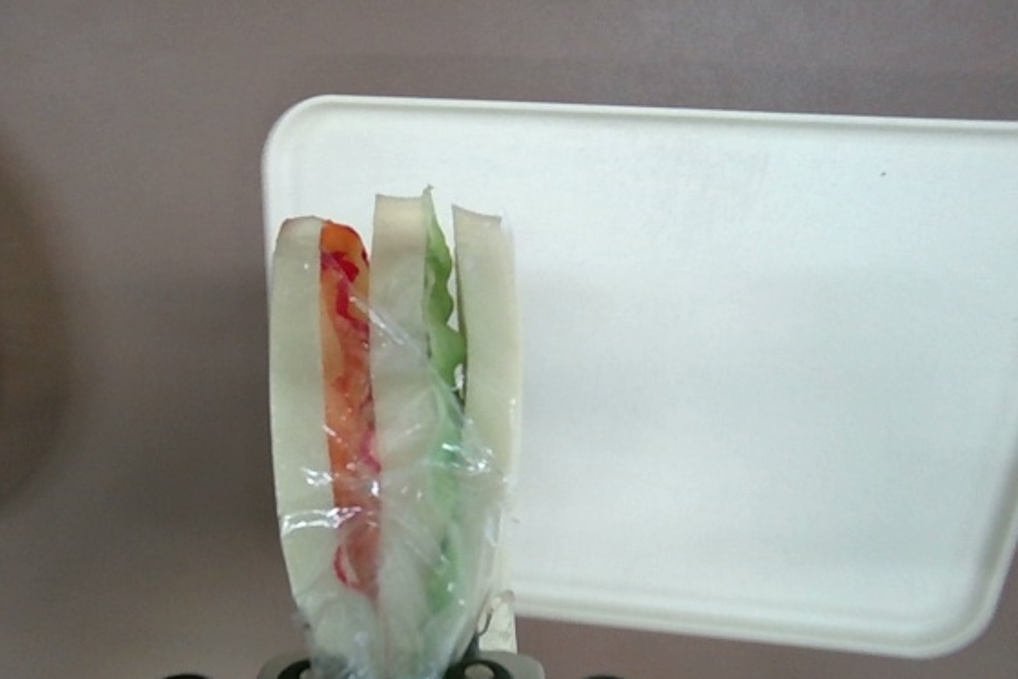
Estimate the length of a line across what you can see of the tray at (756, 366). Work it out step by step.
Real size: about 27.3 cm
Edges: (642, 629), (662, 109)
Size in pixels = sqrt((662 - 642)^2 + (629 - 109)^2) = 520 px
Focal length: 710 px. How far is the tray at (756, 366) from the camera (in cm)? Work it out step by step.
Distance = focal length * real size / size in pixels = 710 * 27.3 / 520 = 37.3 cm
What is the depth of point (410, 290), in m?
0.137
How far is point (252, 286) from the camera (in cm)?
36.8
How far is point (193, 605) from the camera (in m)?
0.436
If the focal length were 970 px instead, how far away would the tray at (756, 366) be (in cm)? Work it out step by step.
Distance = focal length * real size / size in pixels = 970 * 27.3 / 520 = 50.9 cm
